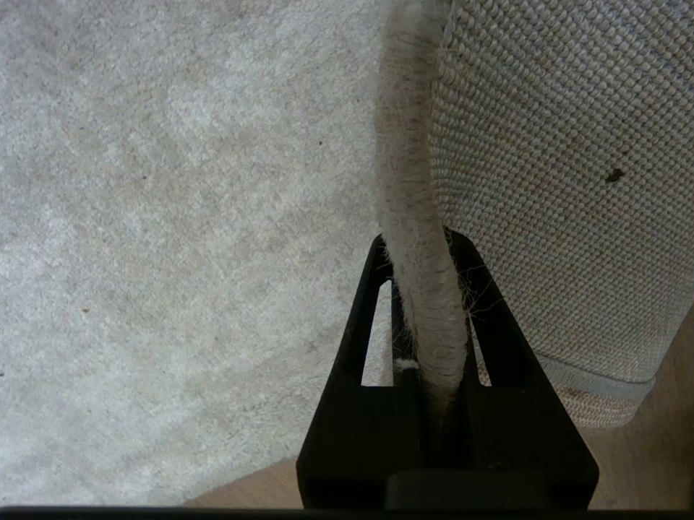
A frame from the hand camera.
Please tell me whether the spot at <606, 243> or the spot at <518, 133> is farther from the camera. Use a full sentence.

For the spot at <606, 243> versus the spot at <518, 133>, the deeper object is the spot at <606, 243>.

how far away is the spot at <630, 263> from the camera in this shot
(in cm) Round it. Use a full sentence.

The range from the camera to the spot at <630, 263> is 17 centimeters.

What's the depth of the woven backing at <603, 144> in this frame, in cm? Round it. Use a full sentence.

The range from the camera to the woven backing at <603, 144> is 14 centimeters.

